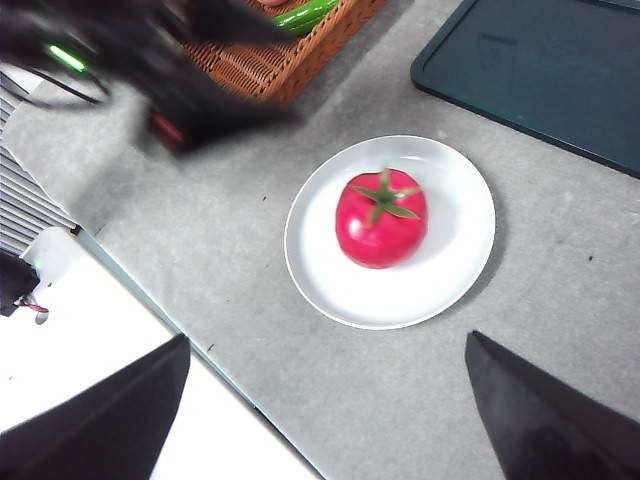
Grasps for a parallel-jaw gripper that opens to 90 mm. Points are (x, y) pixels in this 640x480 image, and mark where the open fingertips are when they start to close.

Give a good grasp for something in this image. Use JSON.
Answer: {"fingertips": [[334, 245], [430, 194]]}

